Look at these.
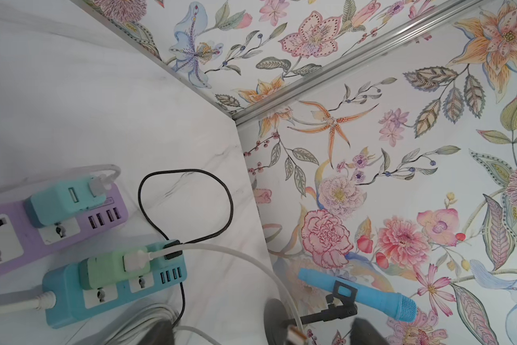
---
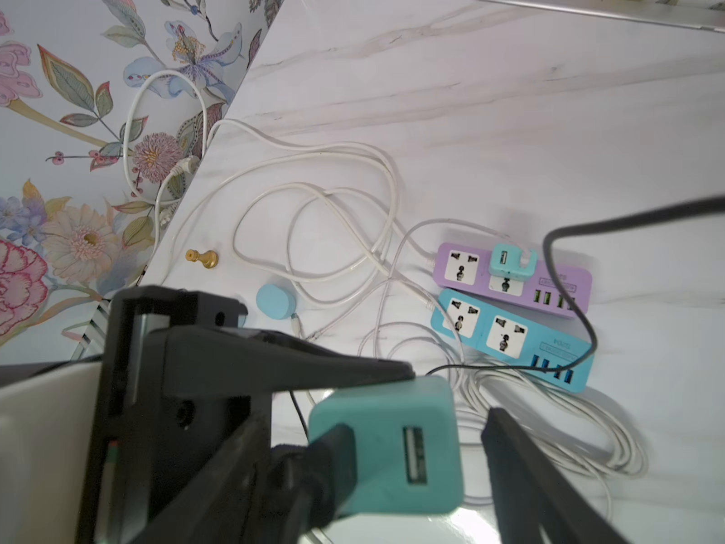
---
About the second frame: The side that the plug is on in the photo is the right.
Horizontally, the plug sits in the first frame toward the left.
